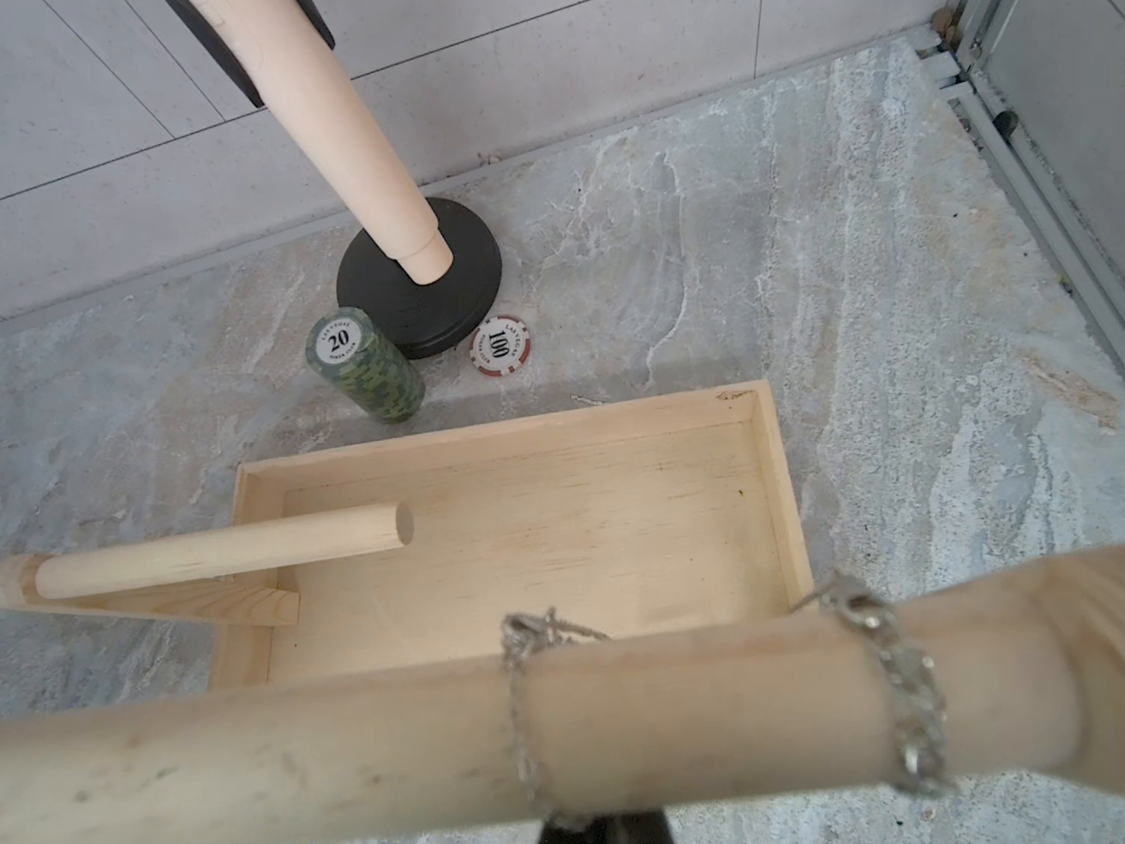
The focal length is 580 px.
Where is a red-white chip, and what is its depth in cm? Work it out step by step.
Position in the image: (502, 347)
Endpoints: (479, 370), (521, 320)
Size in the image = √((521 - 479)² + (370 - 320)²) = 65 px
True size ≈ 4.1 cm
Distance = focal length · true size / size in the image = 580 · 4.1 / 65 = 36.6 cm
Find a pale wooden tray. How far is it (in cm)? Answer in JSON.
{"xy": [601, 510], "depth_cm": 32.8}
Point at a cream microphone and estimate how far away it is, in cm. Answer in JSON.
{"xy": [296, 47], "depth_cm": 21.3}
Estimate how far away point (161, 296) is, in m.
0.441
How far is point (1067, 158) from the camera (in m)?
0.385
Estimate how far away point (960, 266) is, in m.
0.343
